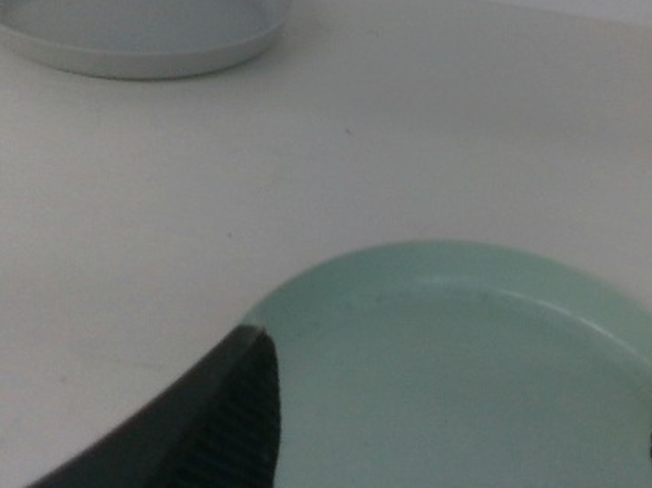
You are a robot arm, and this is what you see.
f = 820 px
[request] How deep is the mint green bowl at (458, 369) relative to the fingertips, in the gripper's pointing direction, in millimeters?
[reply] 164
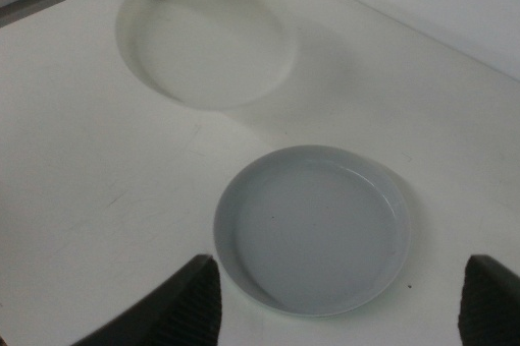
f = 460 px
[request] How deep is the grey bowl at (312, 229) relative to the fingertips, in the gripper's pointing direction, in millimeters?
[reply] 293
